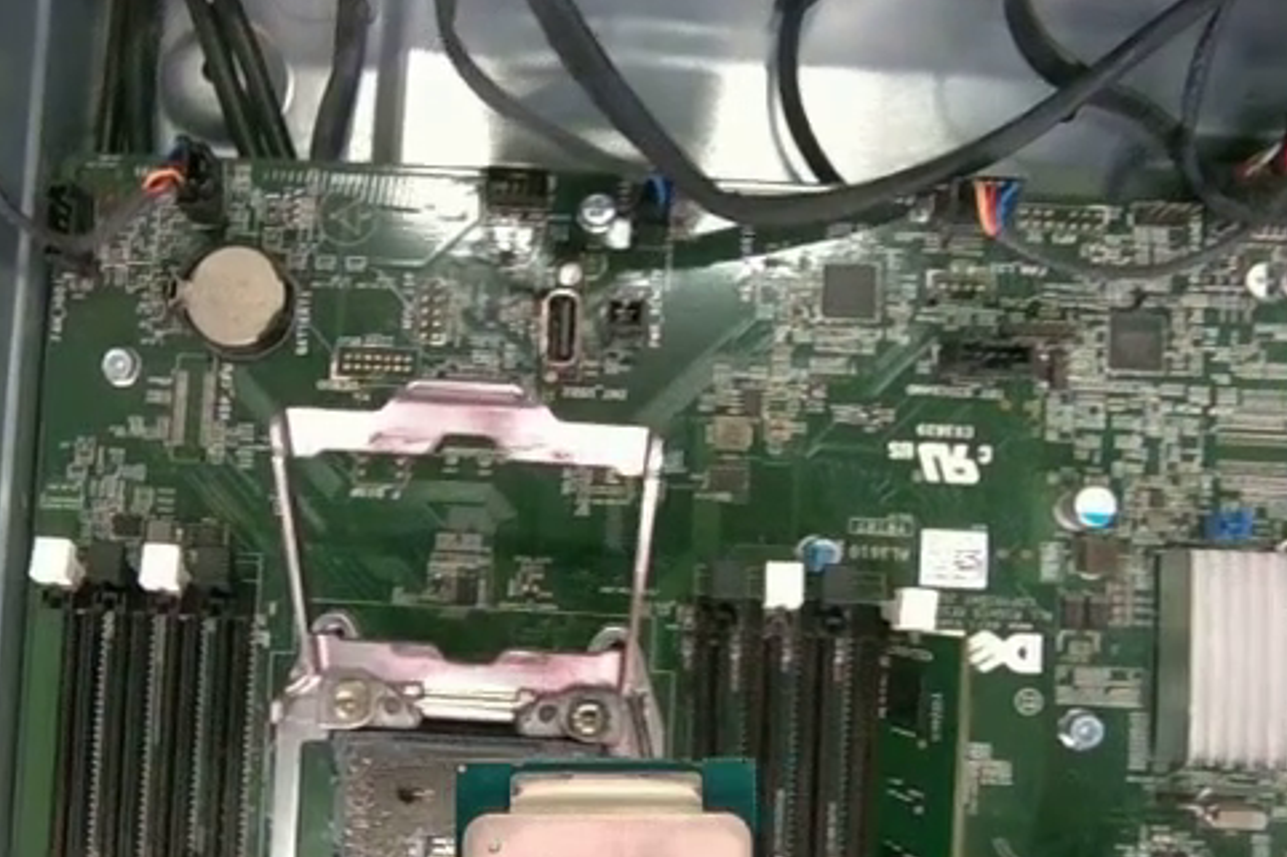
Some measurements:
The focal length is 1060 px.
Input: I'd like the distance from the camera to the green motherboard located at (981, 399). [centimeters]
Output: 21.2 cm.
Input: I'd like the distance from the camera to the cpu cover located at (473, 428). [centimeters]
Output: 20.9 cm.
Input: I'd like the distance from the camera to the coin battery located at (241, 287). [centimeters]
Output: 20.8 cm.
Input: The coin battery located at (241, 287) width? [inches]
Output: 0.9 in, roughly.
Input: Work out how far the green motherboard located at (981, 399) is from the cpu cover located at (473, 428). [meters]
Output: Somewhere around 0.102 m.
